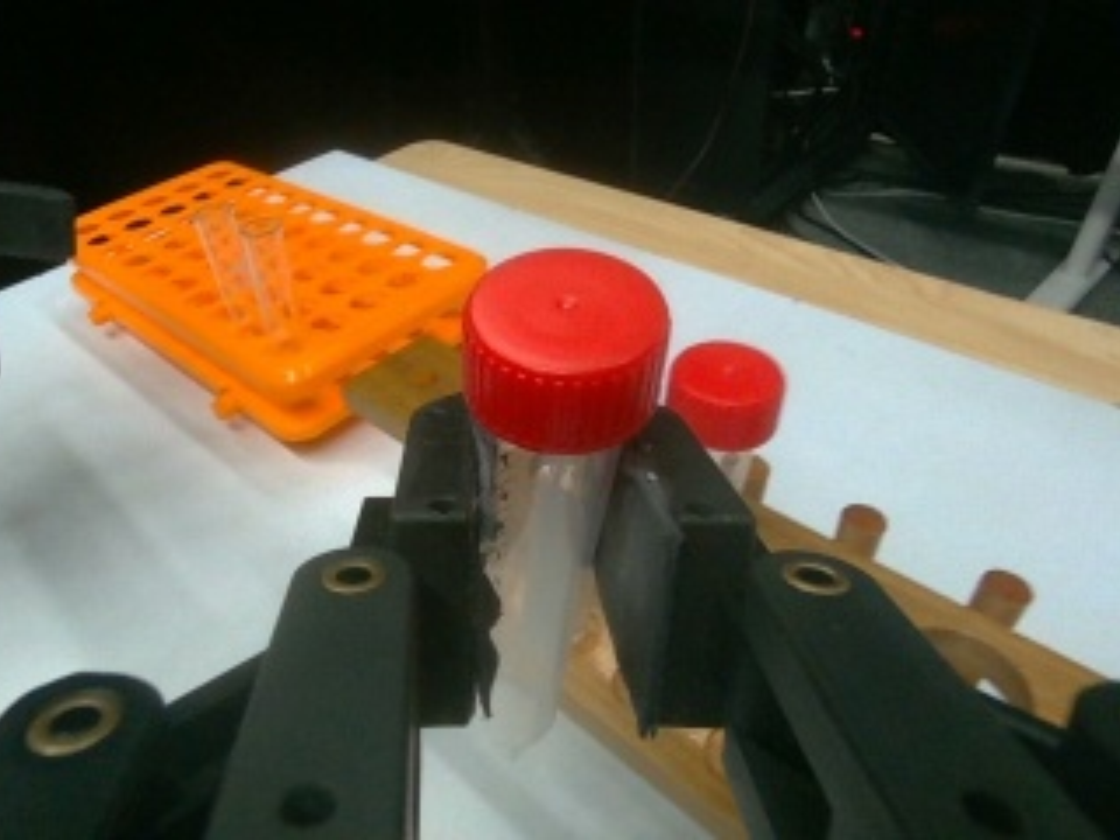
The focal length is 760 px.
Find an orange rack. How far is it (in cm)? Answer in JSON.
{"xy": [379, 274], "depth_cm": 35.6}
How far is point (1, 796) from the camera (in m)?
0.047
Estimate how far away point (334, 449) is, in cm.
33.5
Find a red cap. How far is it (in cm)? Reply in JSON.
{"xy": [565, 323], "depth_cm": 7.1}
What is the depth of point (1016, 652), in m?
0.139
